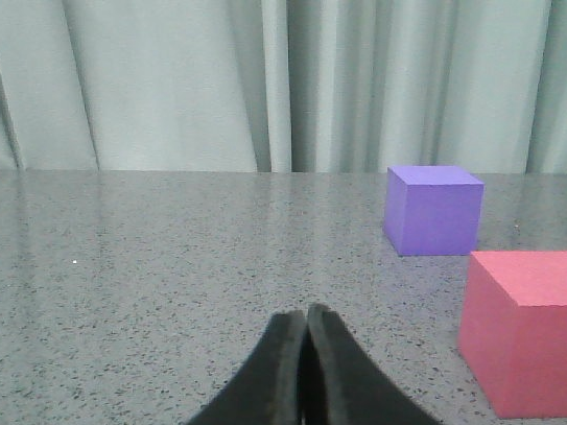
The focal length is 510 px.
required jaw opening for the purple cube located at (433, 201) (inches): 3.1
